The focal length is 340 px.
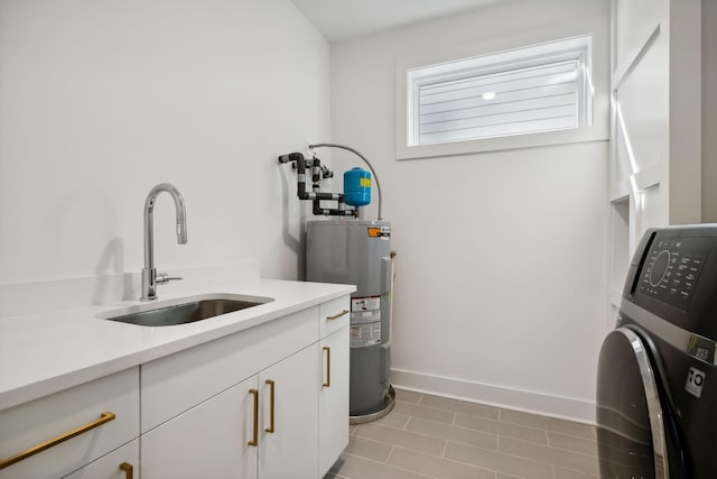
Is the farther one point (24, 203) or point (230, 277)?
point (230, 277)

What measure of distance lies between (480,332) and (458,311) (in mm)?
196

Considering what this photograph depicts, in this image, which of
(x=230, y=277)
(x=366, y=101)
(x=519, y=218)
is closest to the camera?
(x=230, y=277)

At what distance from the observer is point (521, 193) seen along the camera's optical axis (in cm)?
222

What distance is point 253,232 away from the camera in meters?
1.90

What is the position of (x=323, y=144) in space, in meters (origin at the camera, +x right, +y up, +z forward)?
(-0.26, 0.70, 2.47)

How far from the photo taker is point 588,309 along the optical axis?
6.79 ft

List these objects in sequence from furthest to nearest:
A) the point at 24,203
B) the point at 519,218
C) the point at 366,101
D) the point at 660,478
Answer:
the point at 366,101 → the point at 519,218 → the point at 24,203 → the point at 660,478

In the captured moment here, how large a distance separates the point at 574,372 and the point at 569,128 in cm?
155

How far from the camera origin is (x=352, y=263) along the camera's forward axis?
6.68 ft

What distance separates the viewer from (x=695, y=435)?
0.50 metres

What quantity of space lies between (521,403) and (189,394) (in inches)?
84.0

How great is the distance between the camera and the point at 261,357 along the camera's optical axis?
3.43 ft

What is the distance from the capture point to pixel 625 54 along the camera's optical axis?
1693mm

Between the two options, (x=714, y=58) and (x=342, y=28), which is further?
(x=342, y=28)

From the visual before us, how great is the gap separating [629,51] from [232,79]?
1980 millimetres

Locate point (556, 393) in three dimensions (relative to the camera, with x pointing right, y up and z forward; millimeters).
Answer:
(1253, -973, 2125)

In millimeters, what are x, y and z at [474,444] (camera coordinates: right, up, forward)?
(624, -1103, 1805)

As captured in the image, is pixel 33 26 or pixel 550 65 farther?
pixel 550 65

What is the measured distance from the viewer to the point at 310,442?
1.29m

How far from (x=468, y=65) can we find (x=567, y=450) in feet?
8.17

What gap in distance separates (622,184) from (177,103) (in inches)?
86.0

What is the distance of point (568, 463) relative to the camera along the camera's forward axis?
166 centimetres
